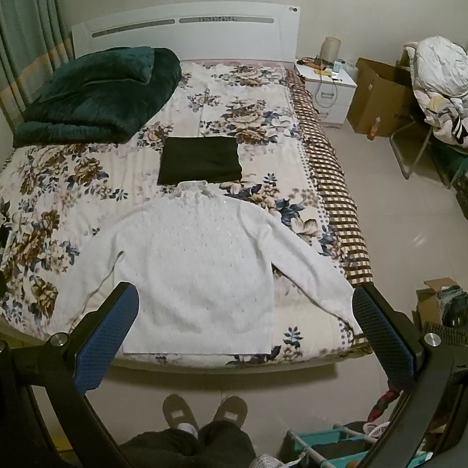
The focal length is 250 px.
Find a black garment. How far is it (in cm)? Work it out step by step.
Position in the image: (188, 158)
Opposite edges: (161, 160), (238, 160)
Size in pixels = 238 - 161 = 77 px
Real size ~ 29.9 cm
Distance from the camera = focal length * real size / size in pixels = 250 * 29.9 / 77 = 97.1 cm
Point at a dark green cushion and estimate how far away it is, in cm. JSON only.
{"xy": [117, 62], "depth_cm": 106.7}
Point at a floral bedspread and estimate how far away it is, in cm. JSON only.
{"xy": [55, 195], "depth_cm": 81.9}
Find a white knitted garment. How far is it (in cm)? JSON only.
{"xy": [197, 253], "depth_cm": 74.6}
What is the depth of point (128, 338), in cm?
60.1
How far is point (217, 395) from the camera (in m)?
0.85
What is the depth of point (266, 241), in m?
0.78
